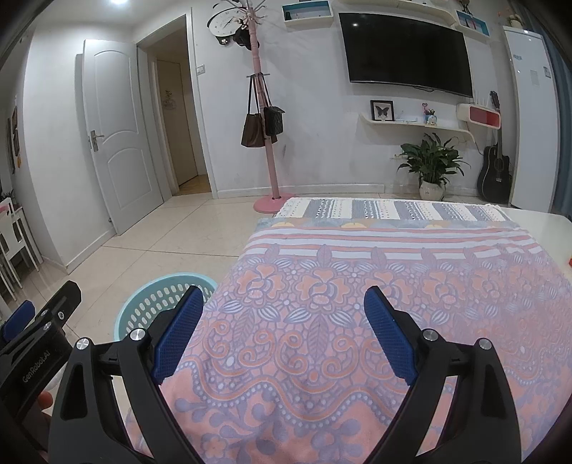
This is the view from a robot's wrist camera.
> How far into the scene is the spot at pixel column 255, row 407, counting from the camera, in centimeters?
17
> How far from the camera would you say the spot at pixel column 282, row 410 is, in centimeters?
16
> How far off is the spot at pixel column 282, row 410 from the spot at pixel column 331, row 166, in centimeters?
173
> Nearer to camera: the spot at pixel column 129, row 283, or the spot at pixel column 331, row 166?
spot at pixel column 129, row 283
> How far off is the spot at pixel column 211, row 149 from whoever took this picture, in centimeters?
183
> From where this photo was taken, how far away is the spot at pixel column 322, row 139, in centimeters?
161
